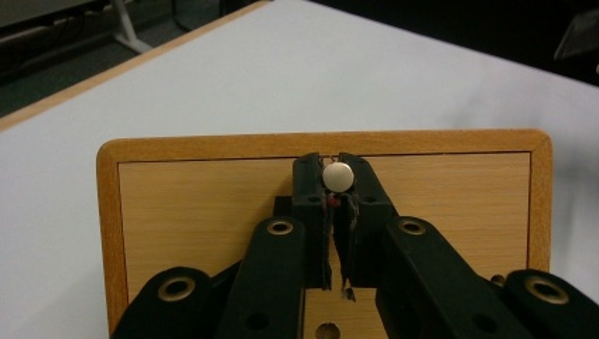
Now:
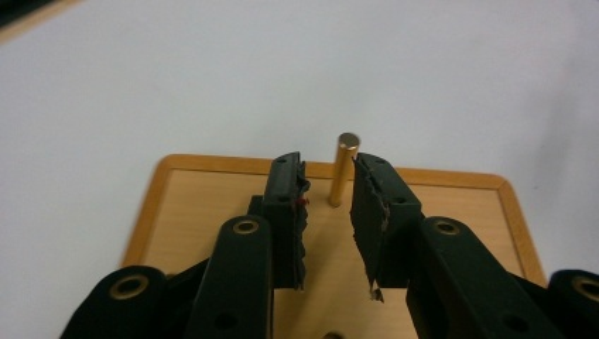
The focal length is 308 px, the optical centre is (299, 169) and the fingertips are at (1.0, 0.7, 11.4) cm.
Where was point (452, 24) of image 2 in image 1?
[407, 68]
